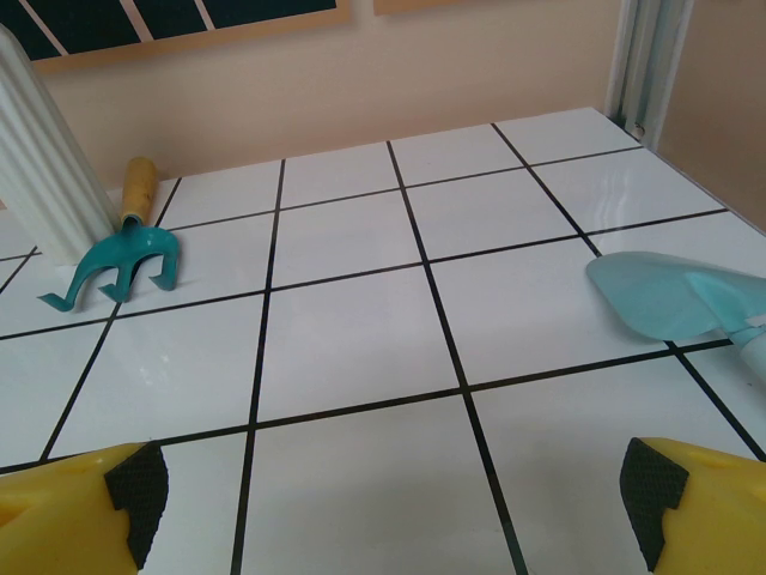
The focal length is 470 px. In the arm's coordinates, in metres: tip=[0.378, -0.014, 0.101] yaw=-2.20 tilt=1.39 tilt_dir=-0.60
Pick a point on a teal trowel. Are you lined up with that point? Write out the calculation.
Teal trowel: at (670, 301)
Spot straight below the gripper: below the picture
Offset right in the picture ≈ 0.121 m
Offset up in the picture ≈ 0.115 m
Picture right, in the arm's axes = (cos(yaw), sin(yaw)) = (cos(-2.20), sin(-2.20)) = (-0.589, -0.808)
Picture up, in the arm's axes = (-sin(yaw), cos(yaw)) = (0.808, -0.589)
Move = offset right × picture right + offset up × picture up = 0.121 × (-0.589, -0.808) + 0.115 × (0.808, -0.589) = (0.022, -0.166) m
Goal = tip + move = (0.378, -0.014) + (0.022, -0.166) = (0.400, -0.180) m
Distance to move = √(0.022² + (-0.166)²) = 0.167 m
Lined up (within 0.02 m)? 0.167 ≥ 0.02, so no
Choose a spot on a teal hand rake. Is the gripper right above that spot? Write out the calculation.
Teal hand rake: at (114, 256)
Spot straight below the gripper: below the picture
Offset right in the picture ≈ -0.208 m
Offset up in the picture ≈ 0.230 m
Picture right, in the arm's axes = (cos(yaw), sin(yaw)) = (cos(-2.20), sin(-2.20)) = (-0.589, -0.808)
Picture up, in the arm's axes = (-sin(yaw), cos(yaw)) = (0.808, -0.589)
Move = offset right × picture right + offset up × picture up = -0.208 × (-0.589, -0.808) + 0.230 × (0.808, -0.589) = (0.308, 0.033) m
Goal = tip + move = (0.378, -0.014) + (0.308, 0.033) = (0.686, 0.019) m
Distance to move = √(0.308² + 0.033²) = 0.310 m
Lined up (within 0.02 m)? 0.310 ≥ 0.02, so no
